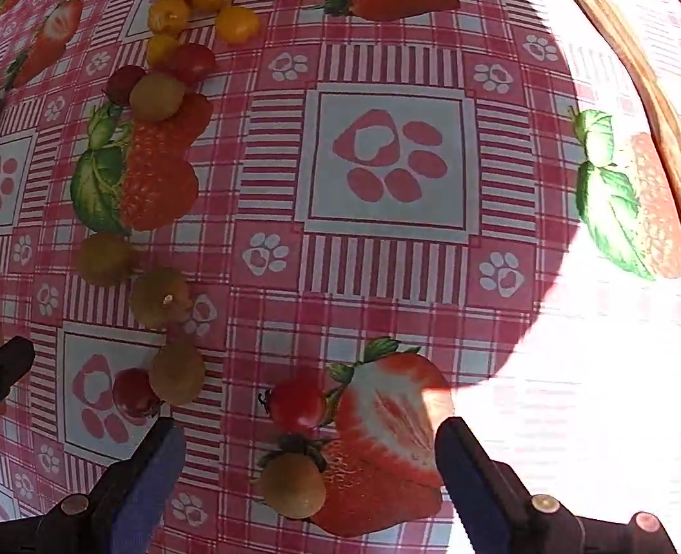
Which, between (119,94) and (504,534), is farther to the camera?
(119,94)

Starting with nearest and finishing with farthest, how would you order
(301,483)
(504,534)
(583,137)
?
(504,534) < (301,483) < (583,137)

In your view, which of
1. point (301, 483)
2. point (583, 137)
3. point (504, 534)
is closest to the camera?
point (504, 534)

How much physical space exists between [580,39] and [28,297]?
0.347 meters

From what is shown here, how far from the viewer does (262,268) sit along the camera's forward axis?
165 mm

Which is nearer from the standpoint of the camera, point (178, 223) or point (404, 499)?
point (404, 499)

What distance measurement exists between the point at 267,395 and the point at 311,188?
87 mm

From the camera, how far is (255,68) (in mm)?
177

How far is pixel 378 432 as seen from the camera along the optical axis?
0.500 feet

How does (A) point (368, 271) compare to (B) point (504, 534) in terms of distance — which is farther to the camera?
(A) point (368, 271)

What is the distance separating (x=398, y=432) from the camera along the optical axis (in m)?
0.151

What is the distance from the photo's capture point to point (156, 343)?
166 millimetres

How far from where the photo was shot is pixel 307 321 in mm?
161

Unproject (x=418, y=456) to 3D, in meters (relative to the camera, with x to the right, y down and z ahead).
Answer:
(0.033, 0.073, 0.150)

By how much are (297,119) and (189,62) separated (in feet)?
0.208

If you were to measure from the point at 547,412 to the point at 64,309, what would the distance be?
0.240m

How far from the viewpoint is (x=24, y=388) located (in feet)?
0.566

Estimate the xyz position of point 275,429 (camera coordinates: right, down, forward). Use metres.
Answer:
(-0.027, 0.064, 0.157)

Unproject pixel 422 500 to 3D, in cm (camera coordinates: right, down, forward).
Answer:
(3.7, 9.3, 14.7)

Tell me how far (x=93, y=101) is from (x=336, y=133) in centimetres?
15.1

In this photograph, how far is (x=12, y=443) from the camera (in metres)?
0.170

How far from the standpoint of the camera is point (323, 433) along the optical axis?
0.155 m

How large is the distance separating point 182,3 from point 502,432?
0.871ft
